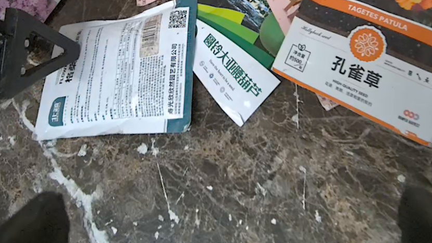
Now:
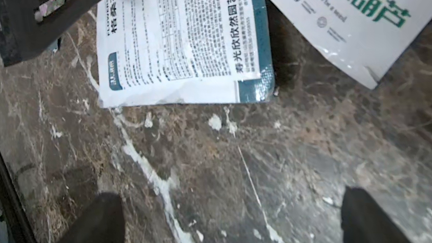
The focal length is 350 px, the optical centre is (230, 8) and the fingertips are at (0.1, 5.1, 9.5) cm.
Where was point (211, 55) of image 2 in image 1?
[152, 102]
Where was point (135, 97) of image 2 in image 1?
[76, 131]
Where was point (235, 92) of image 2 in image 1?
[164, 126]
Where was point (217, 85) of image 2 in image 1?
[151, 122]
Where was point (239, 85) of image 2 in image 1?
[168, 122]
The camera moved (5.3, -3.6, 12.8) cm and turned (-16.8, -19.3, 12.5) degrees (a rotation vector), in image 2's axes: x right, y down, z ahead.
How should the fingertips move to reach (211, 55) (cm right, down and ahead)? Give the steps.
In image 1: (152, 102)
Lens distortion: small
With the camera's turn undone = (152, 102) rotated by (16.8, 19.3, -12.5) degrees = (282, -2)
Disparity in x = 282 - 211 = 71 px
Pixels from centre = 282 - 230 = 52 px
Depth = (focal length × move right - pixels from centre × move ahead) / disparity = (350 × 5.3 - 52 × 12.8) / 71 = (1855 - 665.6) / 71 = 1189.4 / 71 = 16.8 cm
Right of the camera ≈ -0.9 cm
Down from the camera ≈ 2.1 cm
From the fingertips = (right, down, depth) - fingertips = (-0.9, 2.1, 16.8) - (0.1, 5.1, 9.5) = (-1.0, -3.0, 7.3) cm
Between the fingers? no
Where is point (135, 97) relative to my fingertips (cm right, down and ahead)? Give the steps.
In image 1: (76, 131)
Lens distortion: small
With the camera's turn undone = (76, 131) rotated by (16.8, 19.3, -12.5) degrees = (223, 33)
Disparity in x = 223 - 135 = 88 px
Pixels from centre = 223 - 230 = -7 px
Depth = (focal length × move right - pixels from centre × move ahead) / disparity = (350 × 5.3 - (-7) × 12.8) / 88 = (1855 - (-89.6)) / 88 = 1944.6 / 88 = 22.1 cm
Right of the camera ≈ -6.0 cm
Down from the camera ≈ 5.2 cm
From the fingertips = (right, down, depth) - fingertips = (-6.0, 5.2, 22.1) - (0.1, 5.1, 9.5) = (-6.1, 0.1, 12.6) cm
Between the fingers? no
